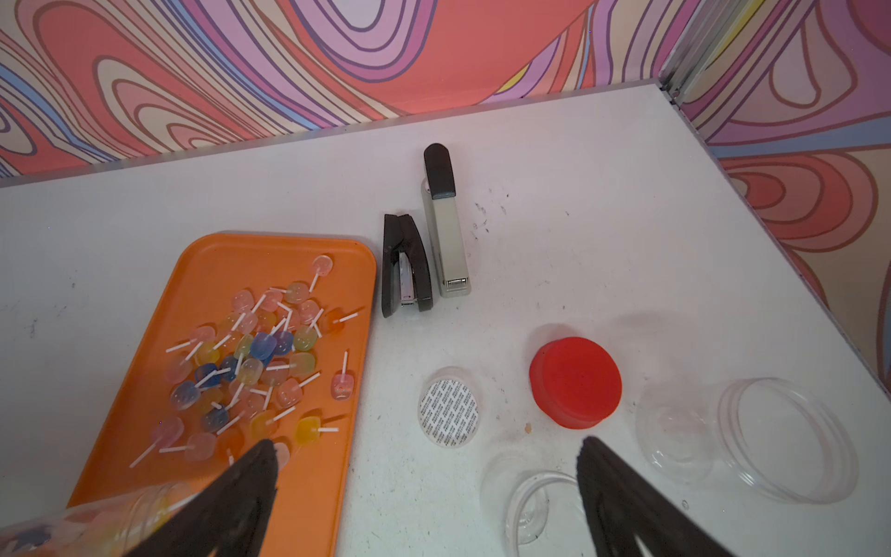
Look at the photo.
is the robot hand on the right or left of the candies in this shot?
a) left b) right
b)
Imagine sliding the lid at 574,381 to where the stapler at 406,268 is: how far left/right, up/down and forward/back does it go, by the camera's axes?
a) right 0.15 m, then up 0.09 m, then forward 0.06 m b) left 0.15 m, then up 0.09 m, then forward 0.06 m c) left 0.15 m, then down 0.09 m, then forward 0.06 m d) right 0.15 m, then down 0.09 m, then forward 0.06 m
b)
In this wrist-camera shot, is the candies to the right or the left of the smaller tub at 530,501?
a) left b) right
a)
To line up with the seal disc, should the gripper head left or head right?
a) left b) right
b)
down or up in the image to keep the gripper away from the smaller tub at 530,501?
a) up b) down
a)
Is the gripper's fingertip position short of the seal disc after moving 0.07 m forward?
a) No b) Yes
b)
